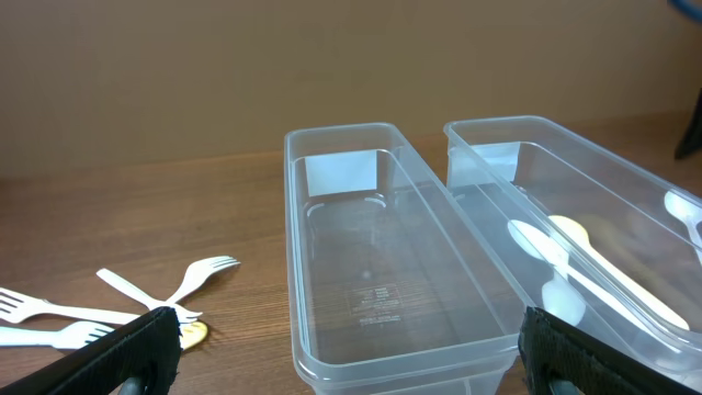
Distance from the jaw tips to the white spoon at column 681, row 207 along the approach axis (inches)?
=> around 7.2 in
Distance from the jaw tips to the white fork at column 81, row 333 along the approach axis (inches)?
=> around 5.5 in
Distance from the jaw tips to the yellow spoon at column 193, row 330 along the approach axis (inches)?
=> around 5.6 in
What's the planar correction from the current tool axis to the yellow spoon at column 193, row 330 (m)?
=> 0.130 m to the left, 0.154 m down
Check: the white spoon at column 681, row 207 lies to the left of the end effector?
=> no
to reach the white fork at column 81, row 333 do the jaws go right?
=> no
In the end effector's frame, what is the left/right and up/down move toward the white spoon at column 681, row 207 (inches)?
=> 10.5 in to the right, 2.4 in down
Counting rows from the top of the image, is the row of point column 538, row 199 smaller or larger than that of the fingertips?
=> smaller
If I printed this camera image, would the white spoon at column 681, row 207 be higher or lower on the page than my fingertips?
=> higher
